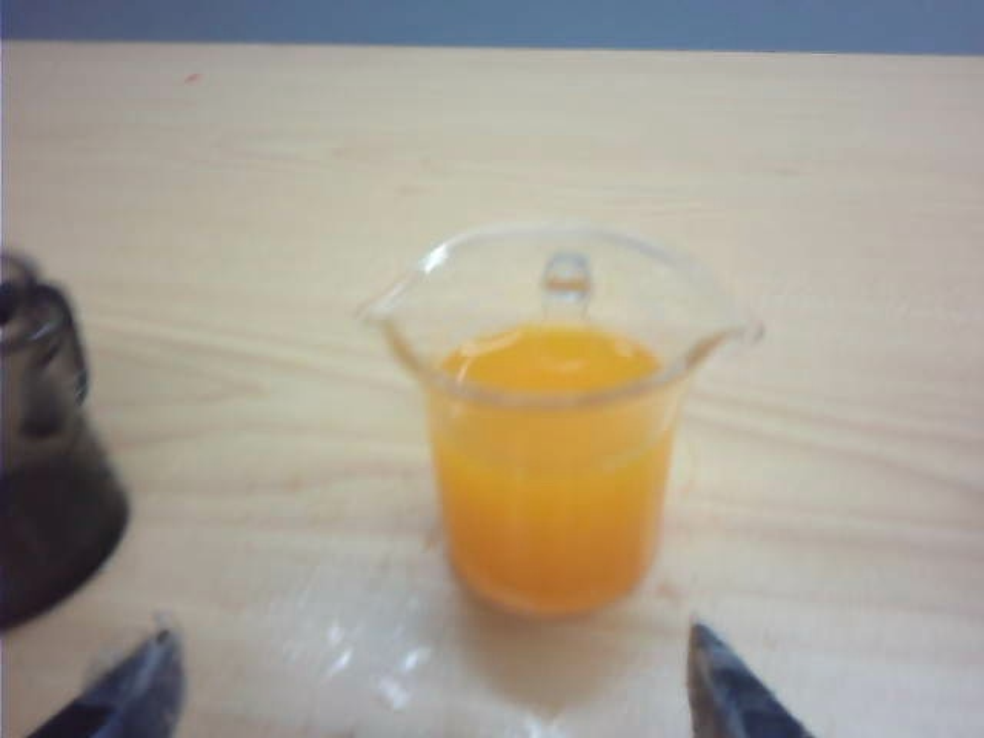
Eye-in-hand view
**For someone facing the camera, would it be right to tell them the orange juice located at (549,462) is on their right compared to the smoky dark cup located at (46,462)?
(A) no
(B) yes**
(A)

**Suppose the smoky dark cup located at (46,462) gets bumped leftward in the photo. Does that move it toward the centre?
(A) yes
(B) no**
(B)

